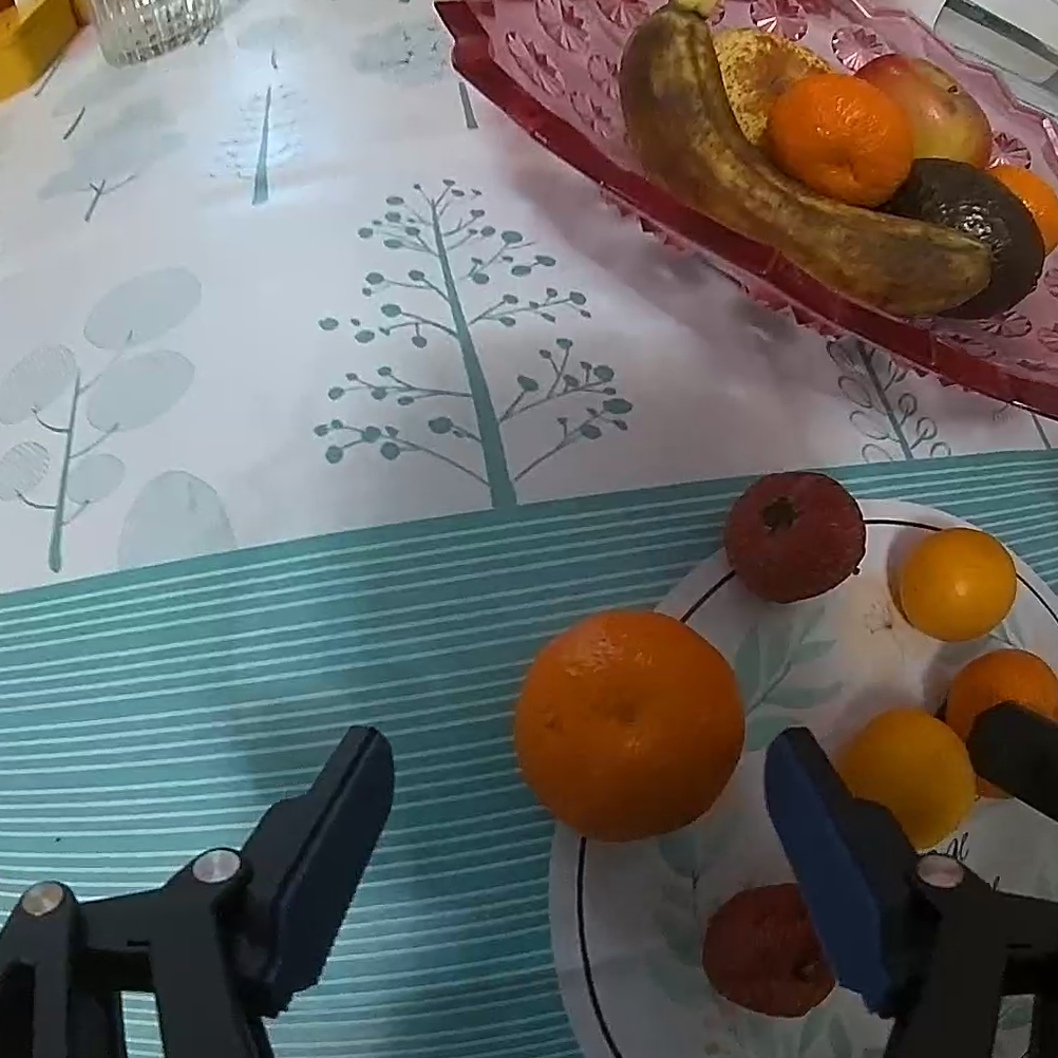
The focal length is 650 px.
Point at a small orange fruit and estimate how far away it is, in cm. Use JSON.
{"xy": [630, 712], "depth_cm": 11.3}
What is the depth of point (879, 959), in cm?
6.1
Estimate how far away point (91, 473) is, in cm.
14.6
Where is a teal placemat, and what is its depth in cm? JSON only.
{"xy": [97, 731], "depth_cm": 12.7}
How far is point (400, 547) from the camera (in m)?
0.153
